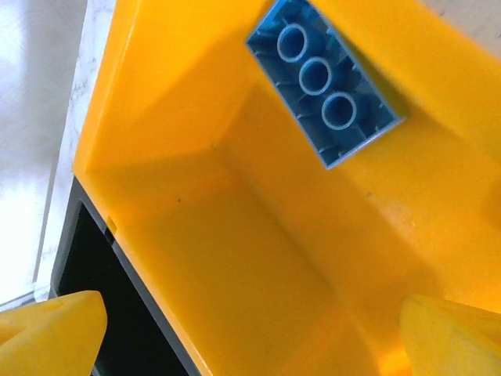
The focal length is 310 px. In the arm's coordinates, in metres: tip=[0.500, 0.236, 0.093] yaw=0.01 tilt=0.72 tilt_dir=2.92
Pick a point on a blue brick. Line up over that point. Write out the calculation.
Blue brick: at (325, 82)
Spot straight below the gripper: (348, 236)
Error right in the image: about -0.007 m
Error up in the image: about 0.067 m
Image right, in the arm's axes = (cos(yaw), sin(yaw)) = (cos(0.01), sin(0.01)) = (1.000, 0.010)
Image up, in the arm's axes = (-sin(yaw), cos(yaw)) = (-0.010, 1.000)
Move = error right * image right + error up * image up = -0.007 * (1.000, 0.010) + 0.067 * (-0.010, 1.000) = (-0.008, 0.067) m
Goal = tip + move = (0.500, 0.236) + (-0.008, 0.067) = (0.492, 0.303) m
Distance to move = sqrt((-0.008)^2 + 0.067^2) = 0.067 m
Lined up before the move (within 0.02 m)? 0.067 >= 0.02, so no
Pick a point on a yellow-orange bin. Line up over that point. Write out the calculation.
Yellow-orange bin: at (196, 236)
Spot straight below the gripper: (348, 236)
Error right in the image: about -0.047 m
Error up in the image: about 0.004 m
Image right, in the arm's axes = (cos(yaw), sin(yaw)) = (cos(0.01), sin(0.01)) = (1.000, 0.010)
Image up, in the arm's axes = (-sin(yaw), cos(yaw)) = (-0.010, 1.000)
Move = error right * image right + error up * image up = -0.047 * (1.000, 0.010) + 0.004 * (-0.010, 1.000) = (-0.047, 0.004) m
Goal = tip + move = (0.500, 0.236) + (-0.047, 0.004) = (0.453, 0.240) m
Distance to move = sqrt((-0.047)^2 + 0.004^2) = 0.047 m
Lined up before the move (within 0.02 m)? 0.047 >= 0.02, so no
